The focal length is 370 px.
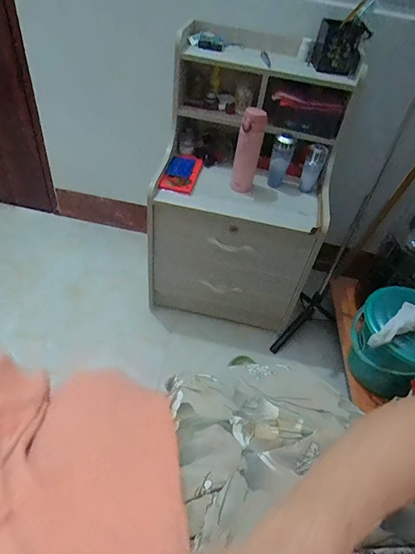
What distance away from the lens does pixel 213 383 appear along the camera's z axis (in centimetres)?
55.4

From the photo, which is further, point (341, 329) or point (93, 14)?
point (341, 329)

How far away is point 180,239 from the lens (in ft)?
3.63

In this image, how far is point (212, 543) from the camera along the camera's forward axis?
355 millimetres

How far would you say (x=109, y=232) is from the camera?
5.395ft

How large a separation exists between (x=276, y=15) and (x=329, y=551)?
1.25 m

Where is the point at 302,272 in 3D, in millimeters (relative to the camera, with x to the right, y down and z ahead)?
(282, -13, 1103)

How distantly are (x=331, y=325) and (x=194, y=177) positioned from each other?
71.8cm

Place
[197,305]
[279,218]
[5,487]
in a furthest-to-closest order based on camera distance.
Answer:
1. [197,305]
2. [279,218]
3. [5,487]

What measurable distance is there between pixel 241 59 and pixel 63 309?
38.99 inches

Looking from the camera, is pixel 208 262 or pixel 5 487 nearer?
pixel 5 487

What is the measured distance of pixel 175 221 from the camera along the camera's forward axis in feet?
3.48

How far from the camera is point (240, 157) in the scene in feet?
3.29

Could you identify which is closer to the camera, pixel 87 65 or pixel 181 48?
pixel 181 48

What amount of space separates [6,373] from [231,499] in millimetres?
437

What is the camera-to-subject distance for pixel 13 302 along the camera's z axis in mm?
1335

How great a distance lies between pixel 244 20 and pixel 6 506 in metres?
1.38

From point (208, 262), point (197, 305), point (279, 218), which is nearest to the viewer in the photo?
point (279, 218)

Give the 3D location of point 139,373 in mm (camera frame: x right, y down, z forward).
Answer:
(-234, 332, 1279)

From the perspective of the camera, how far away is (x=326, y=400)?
566mm

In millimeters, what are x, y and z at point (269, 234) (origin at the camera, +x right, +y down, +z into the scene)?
(169, -117, 1015)

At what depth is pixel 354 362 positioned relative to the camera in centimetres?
108.3

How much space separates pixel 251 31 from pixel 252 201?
60.6 cm
